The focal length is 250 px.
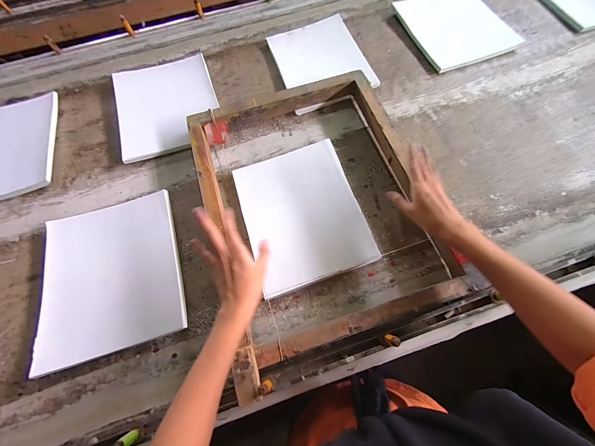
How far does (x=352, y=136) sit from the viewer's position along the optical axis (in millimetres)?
563

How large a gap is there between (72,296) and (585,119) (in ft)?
3.530

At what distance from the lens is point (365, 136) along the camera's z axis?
22.11 inches

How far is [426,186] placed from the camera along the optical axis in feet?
1.284

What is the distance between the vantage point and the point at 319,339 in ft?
1.220

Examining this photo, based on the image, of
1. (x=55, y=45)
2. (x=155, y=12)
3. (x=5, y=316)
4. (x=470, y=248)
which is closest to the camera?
(x=470, y=248)

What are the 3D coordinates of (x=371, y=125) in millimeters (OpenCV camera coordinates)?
(158, -209, 543)

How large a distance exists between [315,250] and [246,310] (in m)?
0.172

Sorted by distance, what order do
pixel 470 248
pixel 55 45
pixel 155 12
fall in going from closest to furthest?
pixel 470 248 < pixel 55 45 < pixel 155 12

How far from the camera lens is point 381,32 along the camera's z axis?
68.1cm

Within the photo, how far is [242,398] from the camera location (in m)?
0.336

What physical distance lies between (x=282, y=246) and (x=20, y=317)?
476 mm

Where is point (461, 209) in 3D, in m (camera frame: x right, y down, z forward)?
(0.316, -0.026, 0.489)

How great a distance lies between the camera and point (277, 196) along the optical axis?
0.513 m

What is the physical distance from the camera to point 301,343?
370 millimetres

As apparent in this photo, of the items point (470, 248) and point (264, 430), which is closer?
point (470, 248)

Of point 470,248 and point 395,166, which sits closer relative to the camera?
point 470,248

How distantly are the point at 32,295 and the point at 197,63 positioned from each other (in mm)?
606

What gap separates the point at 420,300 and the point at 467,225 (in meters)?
0.129

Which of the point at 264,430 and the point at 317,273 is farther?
the point at 264,430

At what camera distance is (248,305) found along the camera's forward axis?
0.355 metres

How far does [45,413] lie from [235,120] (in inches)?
23.74

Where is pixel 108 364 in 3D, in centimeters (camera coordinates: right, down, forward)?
(-30.9, 23.1, 41.3)
